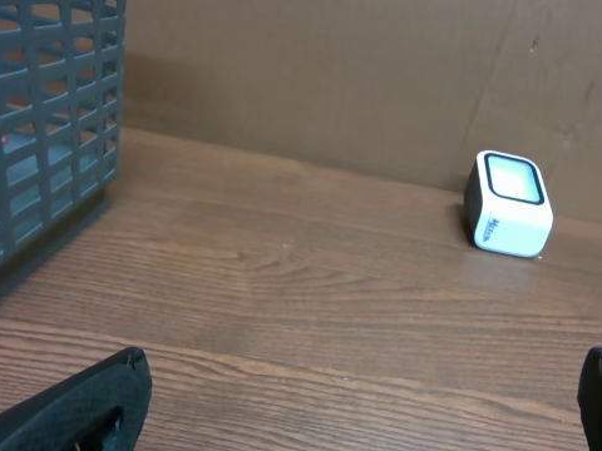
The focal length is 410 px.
fingertips to the basket located at (x=38, y=48)	left by 198 mm, up by 62 mm, forward by 201 mm
